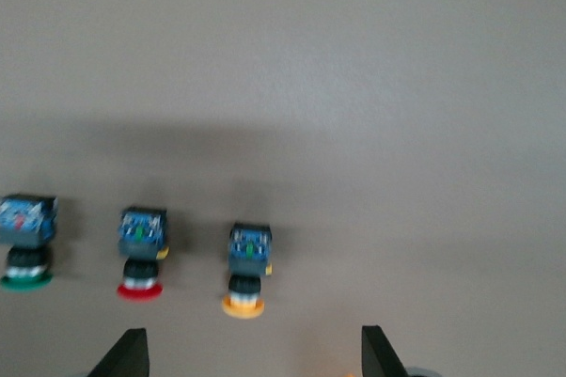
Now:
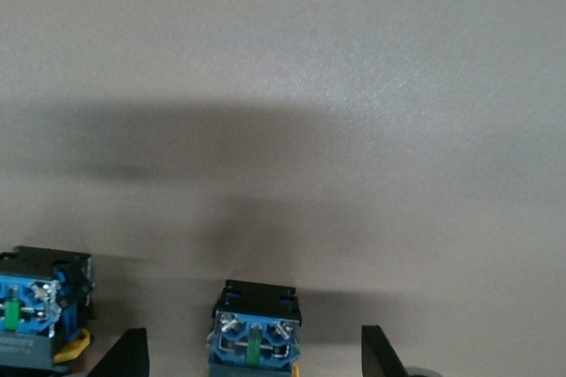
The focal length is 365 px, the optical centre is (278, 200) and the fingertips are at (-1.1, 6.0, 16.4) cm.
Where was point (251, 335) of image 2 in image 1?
[248, 243]
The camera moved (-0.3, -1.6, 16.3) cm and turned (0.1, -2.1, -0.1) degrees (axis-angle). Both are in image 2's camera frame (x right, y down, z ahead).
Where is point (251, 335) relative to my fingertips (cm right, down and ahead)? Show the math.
Same point in image 1: (248, 243)
Lens distortion: small
Without the rotation = (248, 243) rotated by (-0.1, 2.1, 0.1) degrees = (261, 244)
Disparity in y = 244 - 335 = -91 px
Pixels from centre = 244 - 200 = 44 px
Depth = (focal length · move down - pixels from centre · move ahead) / disparity = (365 · (-1.6) - 44 · 16.3) / (-91) = (-584 - 717.2) / (-91) = -1301.2 / (-91) = 14.3 cm
Right of the camera = (x - centre x) · depth / focal length = (251 - 278) · 14.3 / 365 = -1.1 cm
Down from the camera = (y - centre y) · depth / focal length = (335 - 200) · 14.3 / 365 = 5.3 cm
From the fingertips = (right, down, depth) - fingertips = (-1.1, 5.3, 14.3) - (-1.1, 6.0, 16.4) = (0.0, -0.7, -2.1) cm
If I closed now, would that point be between the fingertips? yes
